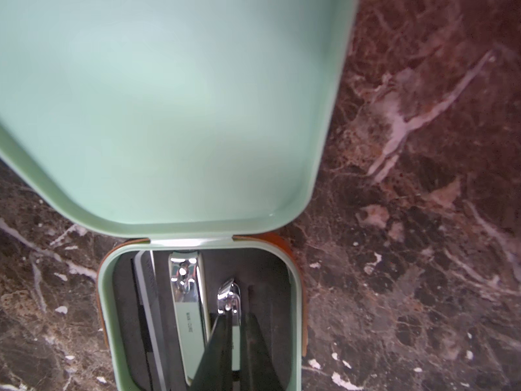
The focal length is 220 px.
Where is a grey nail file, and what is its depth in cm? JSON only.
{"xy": [144, 259], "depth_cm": 11.9}
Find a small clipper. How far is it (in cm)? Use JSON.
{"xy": [185, 262], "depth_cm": 11.7}
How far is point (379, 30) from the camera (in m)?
0.101
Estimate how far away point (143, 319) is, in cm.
12.5
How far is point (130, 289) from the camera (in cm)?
12.2
